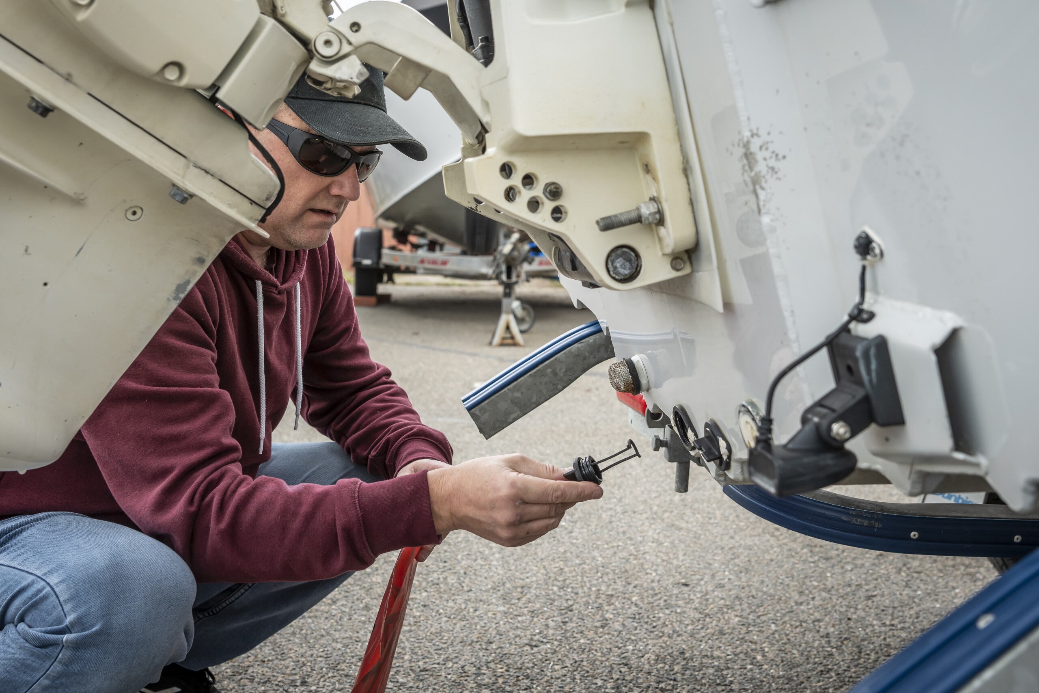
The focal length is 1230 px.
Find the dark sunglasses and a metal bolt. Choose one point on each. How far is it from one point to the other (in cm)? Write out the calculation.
Dark sunglasses: at (323, 152), depth ≈ 143.3 cm
Metal bolt: at (633, 216), depth ≈ 115.8 cm
Gap in the image plane ≈ 35.0 cm
Depth gap = 143.3 - 115.8 = 27.5 cm
Total distance = sqrt(gap in the image plane^2 + depth gap^2) = sqrt(35.0^2 + 27.5^2) = 44.5 cm
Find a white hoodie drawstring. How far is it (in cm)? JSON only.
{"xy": [261, 363], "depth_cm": 151.0}
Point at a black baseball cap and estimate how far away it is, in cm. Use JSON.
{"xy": [353, 115], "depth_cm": 144.3}
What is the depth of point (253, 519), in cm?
130.1
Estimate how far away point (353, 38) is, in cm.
111.8
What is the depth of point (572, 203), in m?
1.162
